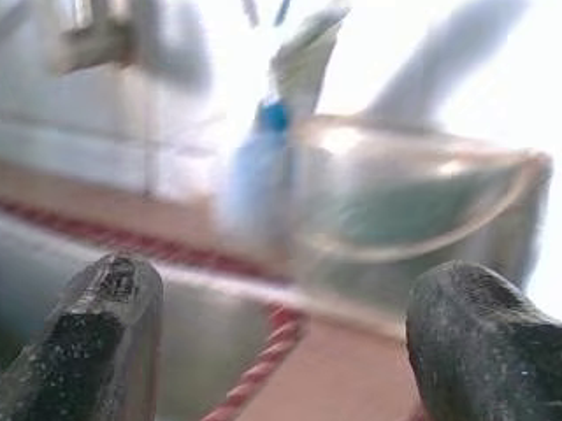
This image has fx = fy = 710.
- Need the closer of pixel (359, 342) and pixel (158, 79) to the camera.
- pixel (359, 342)
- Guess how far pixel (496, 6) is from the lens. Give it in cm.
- about 39 cm
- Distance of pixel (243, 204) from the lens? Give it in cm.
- about 42 cm
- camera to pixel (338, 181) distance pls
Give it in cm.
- about 34 cm
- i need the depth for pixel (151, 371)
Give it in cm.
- about 9 cm
